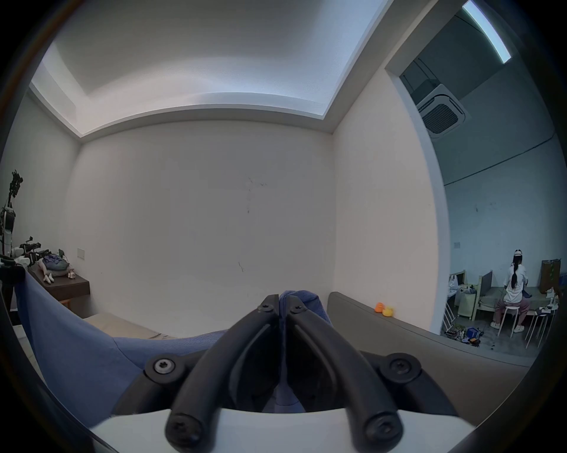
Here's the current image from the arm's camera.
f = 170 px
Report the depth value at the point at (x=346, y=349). Around 5.3 centimeters.
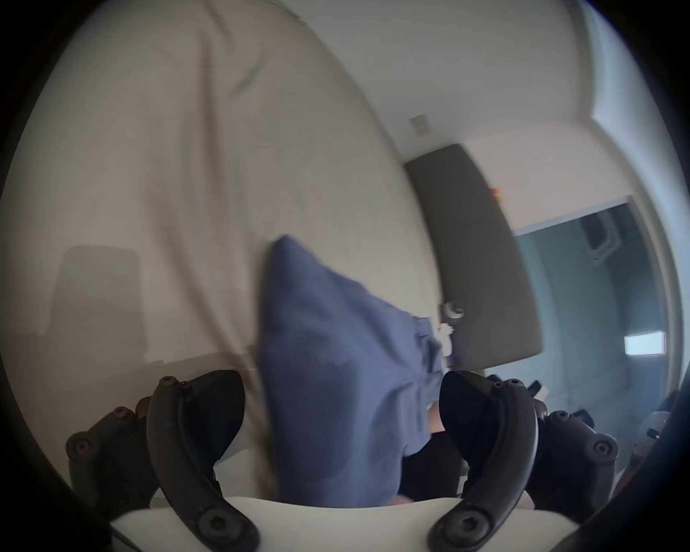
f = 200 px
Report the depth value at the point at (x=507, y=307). Around 76.8 centimeters.
